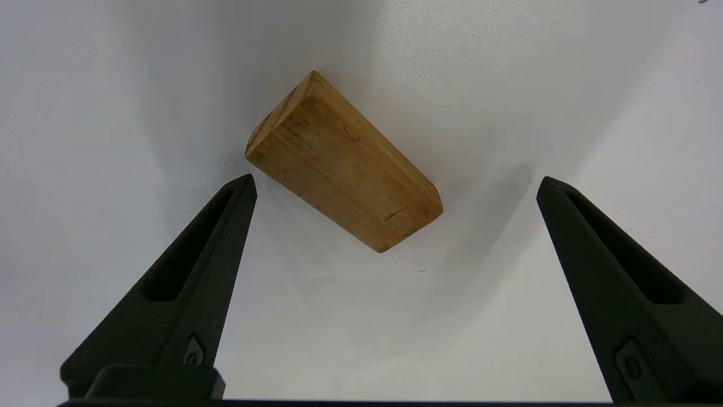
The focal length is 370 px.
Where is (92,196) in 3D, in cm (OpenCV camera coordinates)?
(-12.1, -0.4, 16.1)

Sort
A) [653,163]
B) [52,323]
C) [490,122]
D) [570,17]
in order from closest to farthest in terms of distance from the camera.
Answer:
[570,17], [490,122], [653,163], [52,323]

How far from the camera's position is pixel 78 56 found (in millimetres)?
125

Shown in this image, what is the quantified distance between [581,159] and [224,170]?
0.161m

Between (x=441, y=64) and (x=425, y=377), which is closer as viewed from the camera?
(x=441, y=64)

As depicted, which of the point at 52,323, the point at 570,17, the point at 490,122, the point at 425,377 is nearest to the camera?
the point at 570,17

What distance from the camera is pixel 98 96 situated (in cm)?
13.5

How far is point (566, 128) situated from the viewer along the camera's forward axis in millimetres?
155

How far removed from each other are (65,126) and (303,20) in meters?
0.101

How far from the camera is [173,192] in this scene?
0.165m

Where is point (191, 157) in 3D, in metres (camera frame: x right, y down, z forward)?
(-0.073, -0.021, 0.155)

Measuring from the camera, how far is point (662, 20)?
5.15 inches

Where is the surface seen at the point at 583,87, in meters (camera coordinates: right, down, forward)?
(0.088, -0.047, 0.144)

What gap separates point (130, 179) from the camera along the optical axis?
0.158 meters

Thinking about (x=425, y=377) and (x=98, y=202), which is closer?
(x=98, y=202)

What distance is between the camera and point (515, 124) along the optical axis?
0.496 feet

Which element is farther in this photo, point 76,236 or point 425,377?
point 425,377

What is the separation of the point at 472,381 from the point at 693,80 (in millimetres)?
250

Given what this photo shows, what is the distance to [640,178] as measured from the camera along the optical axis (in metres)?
0.175

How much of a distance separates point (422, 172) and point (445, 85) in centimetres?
4.0

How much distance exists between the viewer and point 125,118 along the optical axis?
0.141 meters

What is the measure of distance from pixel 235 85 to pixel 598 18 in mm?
133

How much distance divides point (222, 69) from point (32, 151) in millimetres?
86
